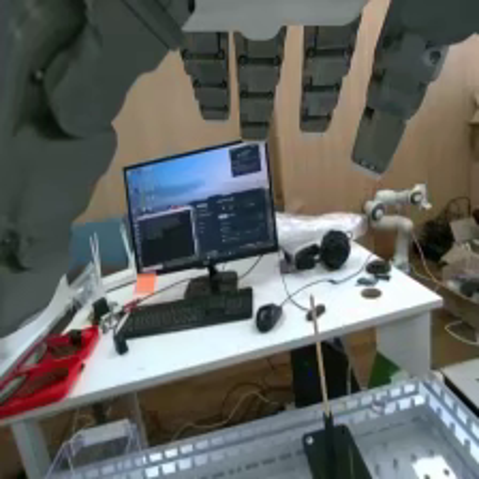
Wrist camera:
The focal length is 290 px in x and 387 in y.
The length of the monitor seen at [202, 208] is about fifty-four centimetres.
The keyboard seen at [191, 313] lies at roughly ninety-six centimetres from the camera.
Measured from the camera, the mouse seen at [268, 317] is eighty-two centimetres away.
